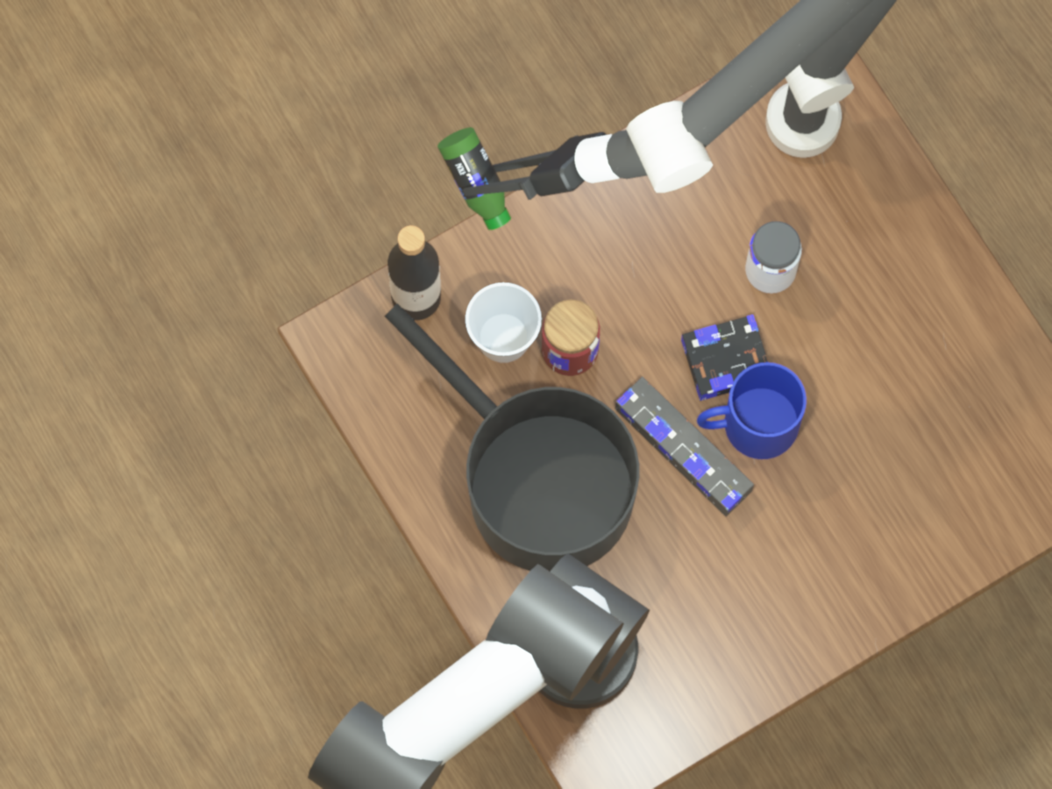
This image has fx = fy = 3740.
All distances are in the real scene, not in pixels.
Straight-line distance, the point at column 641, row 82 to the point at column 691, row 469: 113 cm.
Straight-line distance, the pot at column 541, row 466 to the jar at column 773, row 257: 37 cm.
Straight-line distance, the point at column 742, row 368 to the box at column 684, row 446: 12 cm.
